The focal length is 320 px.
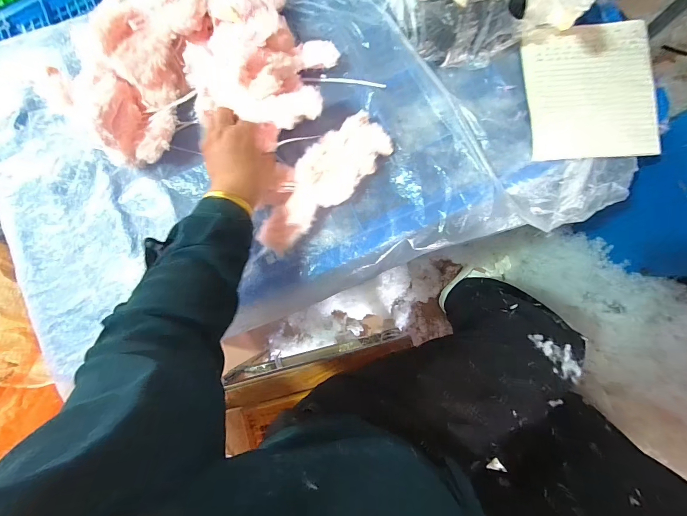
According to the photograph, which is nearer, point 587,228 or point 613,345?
point 613,345

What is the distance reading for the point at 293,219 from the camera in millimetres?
448

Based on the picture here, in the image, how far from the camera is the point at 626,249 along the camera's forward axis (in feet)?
2.070

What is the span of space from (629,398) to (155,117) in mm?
929

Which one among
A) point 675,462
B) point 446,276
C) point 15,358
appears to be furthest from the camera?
point 446,276

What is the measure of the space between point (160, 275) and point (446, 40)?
18.87 inches

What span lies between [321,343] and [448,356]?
0.501 metres

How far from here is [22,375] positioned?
2.080 feet

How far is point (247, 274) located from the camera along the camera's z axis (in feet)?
1.544

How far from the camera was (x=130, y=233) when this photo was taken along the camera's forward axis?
1.654ft

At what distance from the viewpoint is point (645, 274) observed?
0.604 meters

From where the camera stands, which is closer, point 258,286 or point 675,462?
point 258,286

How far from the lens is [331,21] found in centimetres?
50.6

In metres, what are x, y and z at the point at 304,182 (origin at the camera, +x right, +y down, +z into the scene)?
(-0.056, -0.108, 0.456)

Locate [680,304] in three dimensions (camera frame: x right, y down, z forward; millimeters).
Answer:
(580, 81, 552)

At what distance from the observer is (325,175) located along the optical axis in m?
0.456

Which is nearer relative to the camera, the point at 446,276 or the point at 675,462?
the point at 675,462

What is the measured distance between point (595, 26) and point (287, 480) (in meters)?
0.647

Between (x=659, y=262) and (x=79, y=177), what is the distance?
3.290ft

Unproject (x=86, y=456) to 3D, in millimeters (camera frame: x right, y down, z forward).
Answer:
(-115, 89, 144)

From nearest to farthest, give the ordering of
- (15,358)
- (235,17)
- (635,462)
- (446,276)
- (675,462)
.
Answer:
(235,17)
(635,462)
(675,462)
(15,358)
(446,276)

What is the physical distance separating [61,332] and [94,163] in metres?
0.271

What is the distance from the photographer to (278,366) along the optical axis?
0.727m
